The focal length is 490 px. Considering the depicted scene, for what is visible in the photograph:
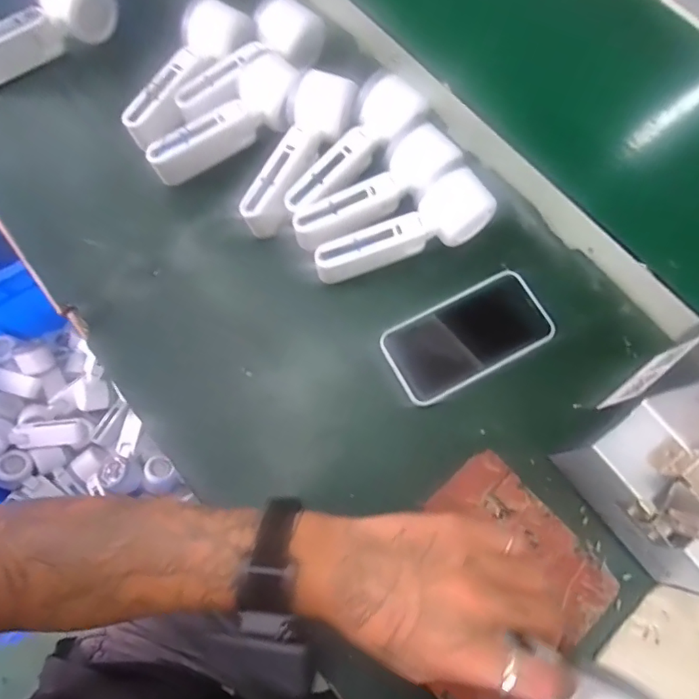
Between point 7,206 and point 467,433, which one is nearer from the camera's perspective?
point 467,433

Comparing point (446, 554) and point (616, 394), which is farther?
point (616, 394)

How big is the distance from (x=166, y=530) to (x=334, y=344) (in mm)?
202

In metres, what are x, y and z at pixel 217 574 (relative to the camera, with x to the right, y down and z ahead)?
(-0.080, 0.135, 0.292)

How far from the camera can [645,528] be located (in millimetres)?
331

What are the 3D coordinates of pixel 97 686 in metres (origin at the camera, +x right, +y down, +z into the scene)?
(-0.206, 0.276, 0.398)

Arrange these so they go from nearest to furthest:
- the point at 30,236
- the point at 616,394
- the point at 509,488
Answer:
the point at 509,488, the point at 616,394, the point at 30,236

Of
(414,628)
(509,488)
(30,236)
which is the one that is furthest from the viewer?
(30,236)

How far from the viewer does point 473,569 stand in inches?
10.79

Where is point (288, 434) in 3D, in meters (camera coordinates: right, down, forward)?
(-0.052, 0.073, 0.417)

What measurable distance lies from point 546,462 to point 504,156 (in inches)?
11.68

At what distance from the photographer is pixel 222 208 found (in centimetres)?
48.8

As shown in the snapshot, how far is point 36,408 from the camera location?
84.3 cm

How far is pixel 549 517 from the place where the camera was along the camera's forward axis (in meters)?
0.35

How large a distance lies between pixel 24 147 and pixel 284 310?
1.067ft

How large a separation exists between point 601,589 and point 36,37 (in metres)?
0.69

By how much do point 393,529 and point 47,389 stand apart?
2.640 feet

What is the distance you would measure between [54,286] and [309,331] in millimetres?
235

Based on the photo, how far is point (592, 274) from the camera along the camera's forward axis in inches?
17.35

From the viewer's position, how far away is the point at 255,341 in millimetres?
432

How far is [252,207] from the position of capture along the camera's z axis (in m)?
0.43

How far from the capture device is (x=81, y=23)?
1.609ft

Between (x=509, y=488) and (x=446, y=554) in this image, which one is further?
(x=509, y=488)
